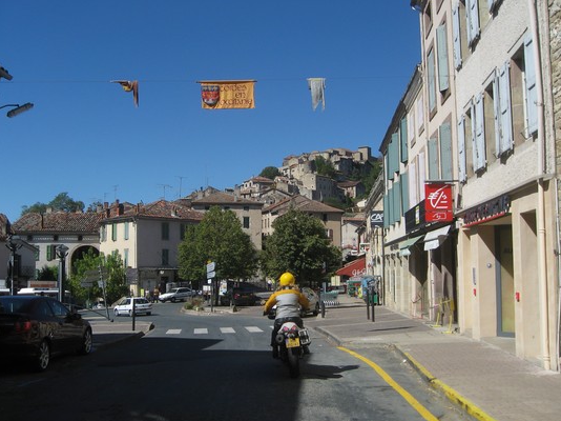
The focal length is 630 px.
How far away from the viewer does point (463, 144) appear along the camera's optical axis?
1517 centimetres

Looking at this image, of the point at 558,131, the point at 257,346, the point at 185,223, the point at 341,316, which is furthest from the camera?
the point at 185,223

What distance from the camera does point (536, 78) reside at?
32.5 feet

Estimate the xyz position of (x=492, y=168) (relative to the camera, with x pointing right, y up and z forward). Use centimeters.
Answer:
(433, 85, 1282)

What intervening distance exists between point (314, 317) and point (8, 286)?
15.3 m

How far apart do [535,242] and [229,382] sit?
5730mm

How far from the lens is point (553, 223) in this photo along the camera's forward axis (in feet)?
31.1

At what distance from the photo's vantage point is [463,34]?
1536cm

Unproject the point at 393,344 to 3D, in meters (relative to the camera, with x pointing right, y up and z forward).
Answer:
(2.58, -3.06, 14.28)

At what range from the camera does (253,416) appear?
7148mm

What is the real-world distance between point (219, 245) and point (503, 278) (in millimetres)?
46377

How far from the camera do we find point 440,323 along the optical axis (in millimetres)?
18988

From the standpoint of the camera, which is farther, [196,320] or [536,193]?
[196,320]

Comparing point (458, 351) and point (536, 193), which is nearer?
point (536, 193)

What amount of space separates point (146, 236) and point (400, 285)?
49704 millimetres

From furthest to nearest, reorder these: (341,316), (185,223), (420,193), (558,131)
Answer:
1. (185,223)
2. (341,316)
3. (420,193)
4. (558,131)

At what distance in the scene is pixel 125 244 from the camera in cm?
7414

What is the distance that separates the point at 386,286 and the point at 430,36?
61.3 ft

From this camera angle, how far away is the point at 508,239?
1361 cm

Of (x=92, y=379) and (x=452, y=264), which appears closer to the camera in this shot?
(x=92, y=379)

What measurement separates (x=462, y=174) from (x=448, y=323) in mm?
5318

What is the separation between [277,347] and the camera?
1035 cm

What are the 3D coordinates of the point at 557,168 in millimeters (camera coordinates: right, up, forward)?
(4156, 622, 9422)
